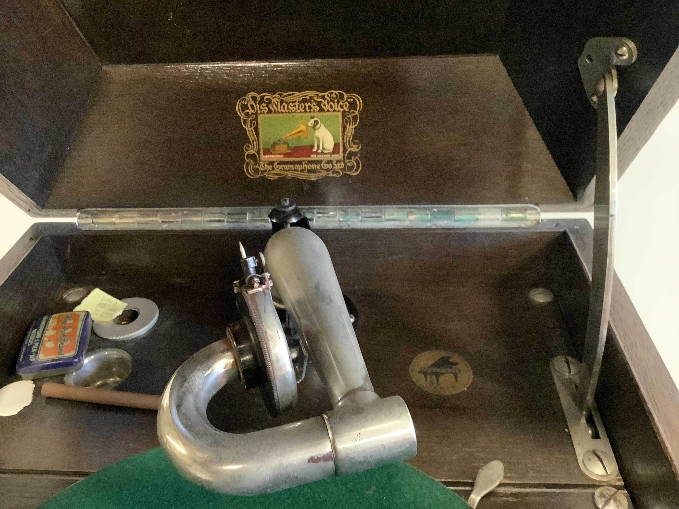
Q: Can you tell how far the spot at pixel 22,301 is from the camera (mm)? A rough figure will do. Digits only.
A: 432
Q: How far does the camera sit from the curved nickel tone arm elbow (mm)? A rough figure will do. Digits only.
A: 309
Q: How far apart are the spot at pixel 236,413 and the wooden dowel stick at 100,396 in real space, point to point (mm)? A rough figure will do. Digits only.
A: 82
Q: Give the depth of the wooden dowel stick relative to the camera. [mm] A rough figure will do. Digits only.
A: 381
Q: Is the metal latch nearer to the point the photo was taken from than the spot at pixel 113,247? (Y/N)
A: Y
